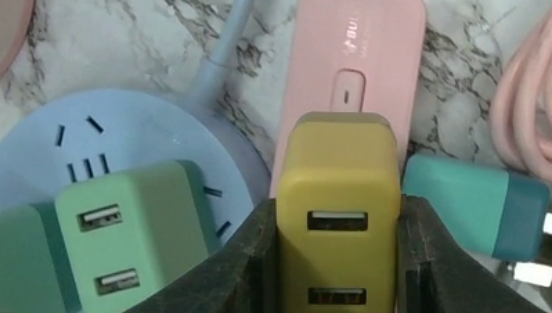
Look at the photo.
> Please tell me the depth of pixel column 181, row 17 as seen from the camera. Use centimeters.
24.2 centimeters
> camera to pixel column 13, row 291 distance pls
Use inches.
7.6 inches
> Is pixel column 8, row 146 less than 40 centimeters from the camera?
yes
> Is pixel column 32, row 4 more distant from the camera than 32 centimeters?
no
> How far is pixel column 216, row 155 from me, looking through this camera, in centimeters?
21.1 centimeters
